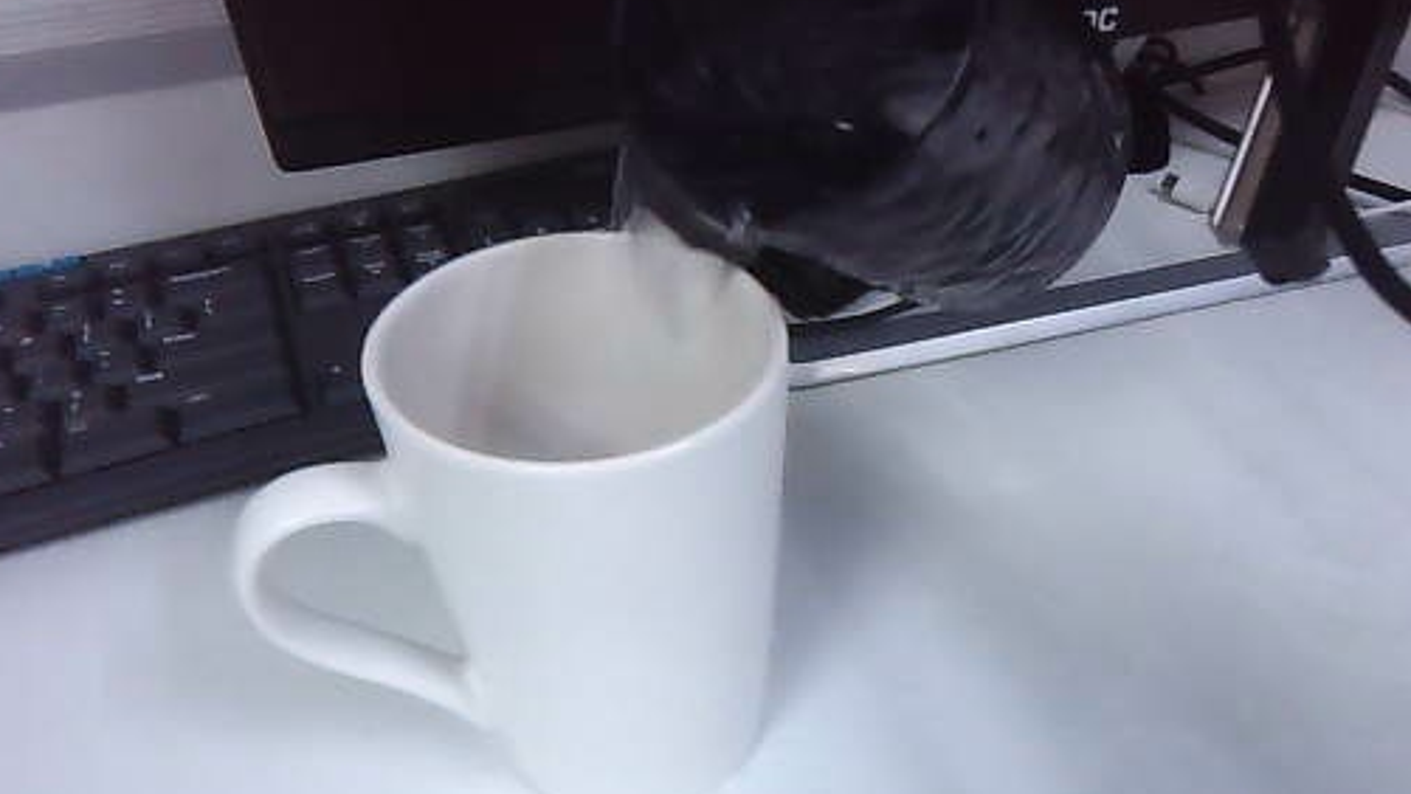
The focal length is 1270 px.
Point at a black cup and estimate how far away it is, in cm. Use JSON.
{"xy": [871, 94], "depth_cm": 22.5}
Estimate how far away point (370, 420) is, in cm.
40.6
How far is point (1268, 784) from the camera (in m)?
0.336
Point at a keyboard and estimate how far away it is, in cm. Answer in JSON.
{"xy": [83, 389], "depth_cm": 40.9}
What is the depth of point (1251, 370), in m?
0.462
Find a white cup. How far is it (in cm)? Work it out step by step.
Location: (592, 558)
Edges: (361, 374), (772, 608)
Size in pixels = √((772 − 361)² + (608 − 374)²) = 473 px
Physical size ≈ 10.3 cm
Distance from the camera = focal length × physical size / size in pixels = 1270 × 10.3 / 473 = 27.7 cm
